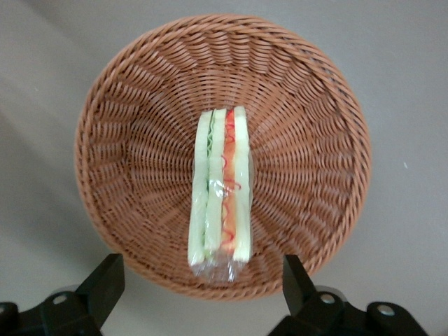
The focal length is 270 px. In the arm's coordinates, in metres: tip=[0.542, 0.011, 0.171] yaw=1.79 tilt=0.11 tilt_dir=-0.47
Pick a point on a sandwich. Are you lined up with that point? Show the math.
Sandwich: at (220, 189)
Going straight down, the gripper lands at: (215, 220)
Gap right in the image ~ 0.003 m
Gap up in the image ~ 0.020 m
Image right, in the arm's axes = (cos(yaw), sin(yaw)) = (cos(1.79), sin(1.79)) = (-0.217, 0.976)
Image up, in the arm's axes = (-sin(yaw), cos(yaw)) = (-0.976, -0.217)
Move = gap right * image right + gap up * image up = 0.003 * (-0.217, 0.976) + 0.020 * (-0.976, -0.217) = (-0.020, -0.001) m
Target = tip + move = (0.542, 0.011) + (-0.020, -0.001) = (0.522, 0.010) m
Length of the move = sqrt((-0.020)**2 + (-0.001)**2) = 0.02002 m
Lined up (within 0.02 m)? 0.02002 >= 0.02, so no
